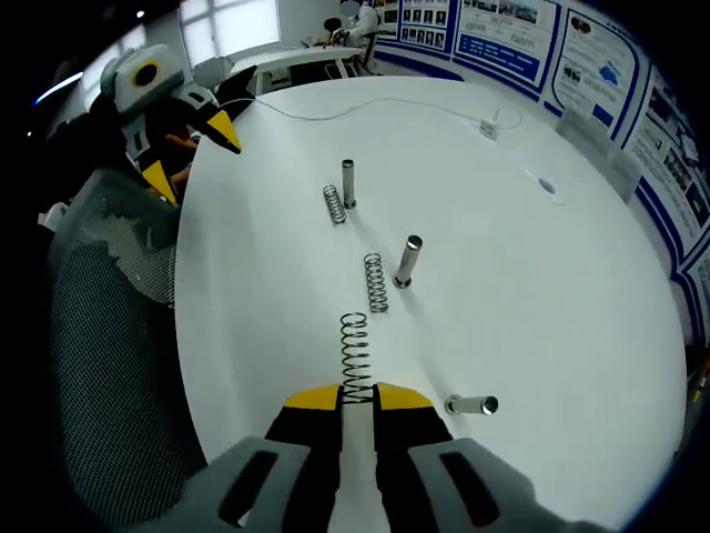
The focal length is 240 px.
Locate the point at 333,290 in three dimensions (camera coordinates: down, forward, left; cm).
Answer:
(1.3, 20.4, 2.2)

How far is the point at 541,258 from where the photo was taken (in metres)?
0.226

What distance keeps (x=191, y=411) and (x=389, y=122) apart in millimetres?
513

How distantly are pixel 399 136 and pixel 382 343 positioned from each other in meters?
0.339

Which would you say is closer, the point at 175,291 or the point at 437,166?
the point at 175,291

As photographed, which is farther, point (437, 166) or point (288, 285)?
point (437, 166)

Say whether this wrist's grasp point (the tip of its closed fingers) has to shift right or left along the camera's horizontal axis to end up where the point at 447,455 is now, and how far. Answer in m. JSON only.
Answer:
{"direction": "right", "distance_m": 0.020}

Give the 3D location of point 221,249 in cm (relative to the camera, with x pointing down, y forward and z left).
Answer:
(-2.8, 22.6, 15.2)

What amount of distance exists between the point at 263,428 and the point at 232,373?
53mm

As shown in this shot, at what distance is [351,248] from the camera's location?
226 mm

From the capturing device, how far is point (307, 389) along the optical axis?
162mm

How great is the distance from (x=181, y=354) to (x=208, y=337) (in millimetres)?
39

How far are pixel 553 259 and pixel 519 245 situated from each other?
0.059 meters

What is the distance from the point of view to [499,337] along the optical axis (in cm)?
18.1

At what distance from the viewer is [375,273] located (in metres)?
0.212

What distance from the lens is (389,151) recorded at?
0.316 meters

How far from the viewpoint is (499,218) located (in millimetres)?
254

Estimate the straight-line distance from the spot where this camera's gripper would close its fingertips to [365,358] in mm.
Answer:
50

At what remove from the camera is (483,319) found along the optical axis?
0.190 metres

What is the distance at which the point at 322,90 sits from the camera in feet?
1.645

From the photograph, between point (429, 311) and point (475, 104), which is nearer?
point (429, 311)

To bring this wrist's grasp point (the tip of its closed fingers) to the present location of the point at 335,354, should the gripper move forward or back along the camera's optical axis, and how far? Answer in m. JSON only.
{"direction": "forward", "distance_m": 0.051}

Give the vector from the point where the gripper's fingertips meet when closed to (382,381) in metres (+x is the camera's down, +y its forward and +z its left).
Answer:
(0.020, 0.041, -0.014)

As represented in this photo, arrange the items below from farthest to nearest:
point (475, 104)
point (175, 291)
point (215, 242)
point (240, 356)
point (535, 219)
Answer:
point (475, 104), point (535, 219), point (215, 242), point (175, 291), point (240, 356)

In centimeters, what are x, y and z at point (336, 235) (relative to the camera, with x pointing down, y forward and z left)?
(-3.9, 23.3, 2.3)

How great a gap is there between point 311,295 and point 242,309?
6.6 cm

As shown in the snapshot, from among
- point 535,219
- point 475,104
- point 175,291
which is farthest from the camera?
point 475,104
